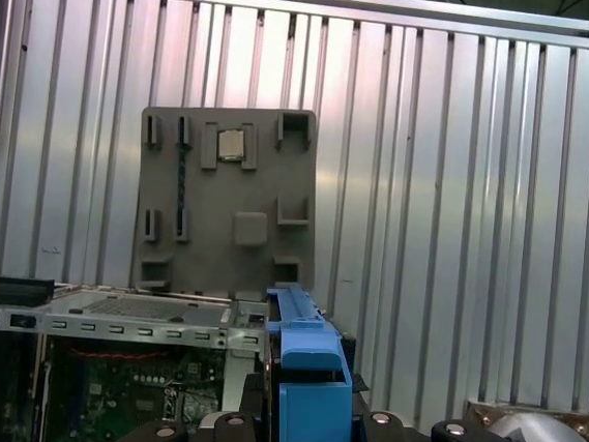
The width across the small square silver chip works out to 30 mm.
The distance from the camera to the small square silver chip comes out to 478 mm.
